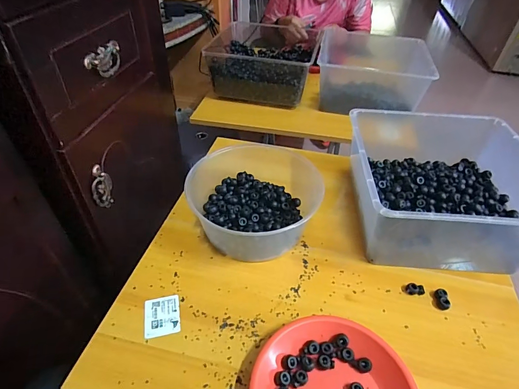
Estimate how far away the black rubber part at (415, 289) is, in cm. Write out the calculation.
Edges: (404, 289), (424, 289)
Real span: about 3.3 cm
Span in the image = 424 - 404 = 20 px
Focal length: about 330 px
Depth = focal length * real span / span in the image = 330 * 3.3 / 20 = 54.5 cm
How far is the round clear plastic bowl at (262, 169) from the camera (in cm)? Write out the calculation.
Edges: (184, 193), (324, 193)
Real span: about 26.0 cm
Span in the image = 324 - 184 = 140 px
Depth = focal length * real span / span in the image = 330 * 26.0 / 140 = 61.3 cm
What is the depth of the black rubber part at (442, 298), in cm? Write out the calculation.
Edges: (438, 288), (445, 310)
Real span: about 3.5 cm
Span in the image = sqrt((445 - 438)^2 + (310 - 288)^2) = 23 px
Depth = focal length * real span / span in the image = 330 * 3.5 / 23 = 50.2 cm
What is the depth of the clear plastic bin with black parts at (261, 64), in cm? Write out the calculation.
Edges: (201, 56), (316, 56)
Real span: about 35.1 cm
Span in the image = 316 - 201 = 115 px
Depth = focal length * real span / span in the image = 330 * 35.1 / 115 = 100.7 cm
